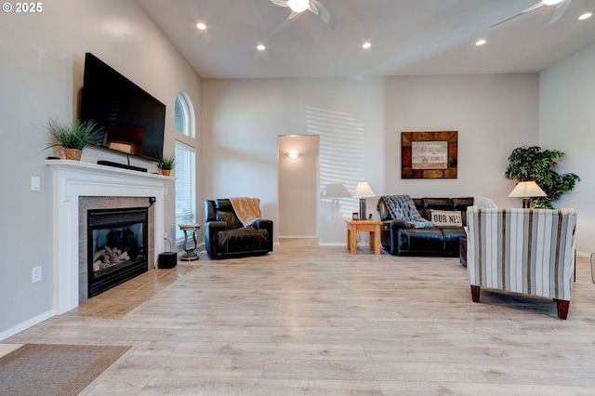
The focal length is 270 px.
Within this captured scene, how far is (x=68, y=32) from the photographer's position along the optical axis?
7.56 ft

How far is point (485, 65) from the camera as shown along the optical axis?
4855mm

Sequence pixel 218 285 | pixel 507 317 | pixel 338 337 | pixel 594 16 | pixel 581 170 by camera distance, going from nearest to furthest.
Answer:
pixel 338 337 < pixel 507 317 < pixel 218 285 < pixel 594 16 < pixel 581 170

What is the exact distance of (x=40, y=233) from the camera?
6.63 feet

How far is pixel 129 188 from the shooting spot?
3.01m

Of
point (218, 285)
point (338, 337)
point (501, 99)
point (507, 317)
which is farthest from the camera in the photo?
point (501, 99)

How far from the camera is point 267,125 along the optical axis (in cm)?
543

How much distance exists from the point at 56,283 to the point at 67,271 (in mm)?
102

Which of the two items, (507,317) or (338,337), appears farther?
(507,317)

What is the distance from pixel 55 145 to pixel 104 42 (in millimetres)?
1343

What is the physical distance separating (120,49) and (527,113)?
6.86 m

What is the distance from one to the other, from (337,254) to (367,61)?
3.42m

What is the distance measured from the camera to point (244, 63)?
4766mm

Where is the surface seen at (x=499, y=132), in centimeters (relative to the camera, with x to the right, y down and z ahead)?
(398, -129, 524)

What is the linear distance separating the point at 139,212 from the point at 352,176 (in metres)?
3.78

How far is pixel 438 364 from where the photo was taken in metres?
1.49

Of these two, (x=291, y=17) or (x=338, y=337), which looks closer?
(x=338, y=337)

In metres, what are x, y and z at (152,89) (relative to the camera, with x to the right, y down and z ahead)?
(-1.98, -1.48, 3.62)

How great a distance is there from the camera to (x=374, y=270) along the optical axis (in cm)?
347

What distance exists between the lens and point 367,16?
136 inches

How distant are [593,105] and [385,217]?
12.0ft

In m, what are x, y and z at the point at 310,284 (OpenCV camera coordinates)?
(0.15, 0.95, 2.89)

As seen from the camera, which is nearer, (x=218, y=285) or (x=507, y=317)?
(x=507, y=317)
